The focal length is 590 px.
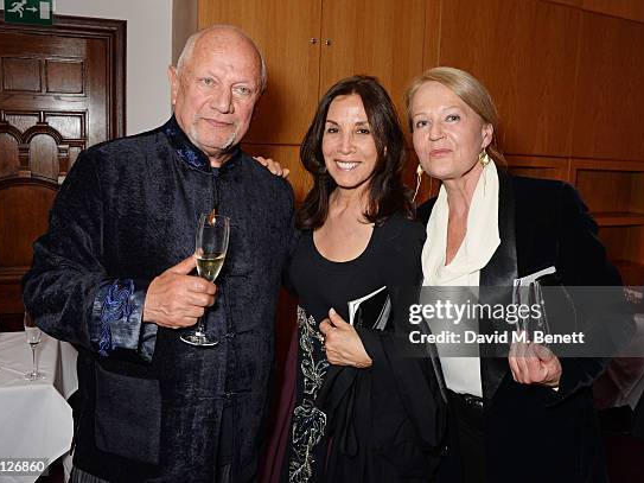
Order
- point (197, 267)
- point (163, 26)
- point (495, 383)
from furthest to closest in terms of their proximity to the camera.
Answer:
point (163, 26)
point (495, 383)
point (197, 267)

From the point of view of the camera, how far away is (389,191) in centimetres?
181

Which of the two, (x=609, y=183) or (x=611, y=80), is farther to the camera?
(x=609, y=183)

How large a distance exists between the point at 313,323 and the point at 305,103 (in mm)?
1474

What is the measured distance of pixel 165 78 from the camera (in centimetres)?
359

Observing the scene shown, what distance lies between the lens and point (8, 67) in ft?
11.4

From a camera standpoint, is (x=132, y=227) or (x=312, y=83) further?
(x=312, y=83)

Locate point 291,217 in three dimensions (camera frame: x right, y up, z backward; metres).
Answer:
(-0.09, 0.07, -1.79)

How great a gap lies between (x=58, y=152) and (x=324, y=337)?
2.71m

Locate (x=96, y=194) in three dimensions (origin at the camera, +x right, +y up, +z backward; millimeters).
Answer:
(-535, 113, -1404)

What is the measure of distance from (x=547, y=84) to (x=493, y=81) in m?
0.43

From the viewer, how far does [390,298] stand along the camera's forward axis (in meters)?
1.67

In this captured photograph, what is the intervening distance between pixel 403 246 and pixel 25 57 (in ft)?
9.42

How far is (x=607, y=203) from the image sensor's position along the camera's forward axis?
469 cm

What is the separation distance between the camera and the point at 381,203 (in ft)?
5.85

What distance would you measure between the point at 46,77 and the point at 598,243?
10.8ft

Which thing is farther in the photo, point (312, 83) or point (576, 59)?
point (576, 59)

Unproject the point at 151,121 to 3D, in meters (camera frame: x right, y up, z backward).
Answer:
(-1.05, 0.74, -3.64)

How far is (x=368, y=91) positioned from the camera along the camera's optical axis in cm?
175

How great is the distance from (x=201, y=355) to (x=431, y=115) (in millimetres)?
881

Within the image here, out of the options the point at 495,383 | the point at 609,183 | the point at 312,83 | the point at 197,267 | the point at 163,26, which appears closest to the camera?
the point at 197,267

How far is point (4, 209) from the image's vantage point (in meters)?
3.66

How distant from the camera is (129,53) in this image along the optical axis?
357 centimetres
